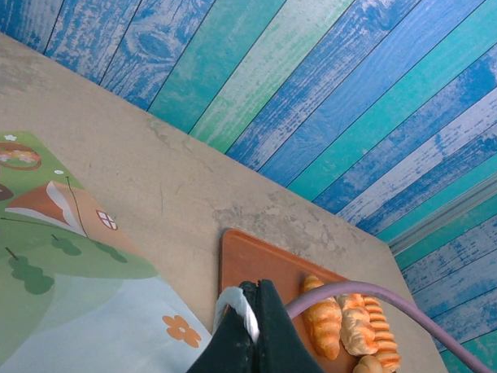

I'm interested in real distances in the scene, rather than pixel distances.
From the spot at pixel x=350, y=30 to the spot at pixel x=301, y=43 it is 92 millimetres.
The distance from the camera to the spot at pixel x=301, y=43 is 578 millimetres.
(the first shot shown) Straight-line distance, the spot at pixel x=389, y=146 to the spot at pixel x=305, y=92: 264 millimetres.
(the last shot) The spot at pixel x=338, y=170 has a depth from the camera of 789 millimetres.
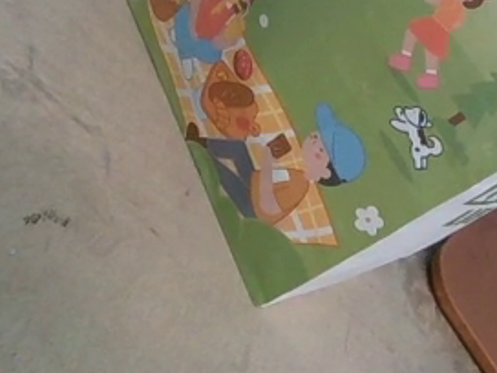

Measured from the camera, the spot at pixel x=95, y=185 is 331 millimetres away.
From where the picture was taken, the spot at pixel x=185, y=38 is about 373 millimetres away.
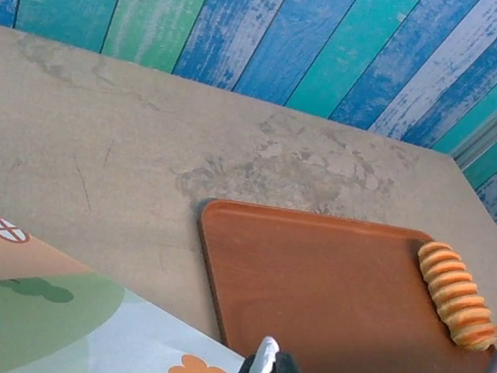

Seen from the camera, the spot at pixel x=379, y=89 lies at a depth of 758 millimetres.
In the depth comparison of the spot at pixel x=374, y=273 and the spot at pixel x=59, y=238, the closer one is the spot at pixel x=59, y=238.
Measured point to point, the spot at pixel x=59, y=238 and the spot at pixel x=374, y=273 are 349 millimetres apart.
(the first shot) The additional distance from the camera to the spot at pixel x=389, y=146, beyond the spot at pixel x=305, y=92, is 109 millimetres.
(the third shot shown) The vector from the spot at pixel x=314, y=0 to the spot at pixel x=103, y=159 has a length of 350 millimetres.
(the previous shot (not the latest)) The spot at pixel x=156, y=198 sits 353 millimetres from the camera.
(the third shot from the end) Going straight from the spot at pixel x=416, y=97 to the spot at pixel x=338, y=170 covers 237 millimetres.
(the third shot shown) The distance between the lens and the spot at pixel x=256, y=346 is 385 millimetres.
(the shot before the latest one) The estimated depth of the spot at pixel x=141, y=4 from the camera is 397 millimetres.
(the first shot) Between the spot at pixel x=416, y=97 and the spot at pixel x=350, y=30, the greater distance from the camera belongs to the spot at pixel x=416, y=97.
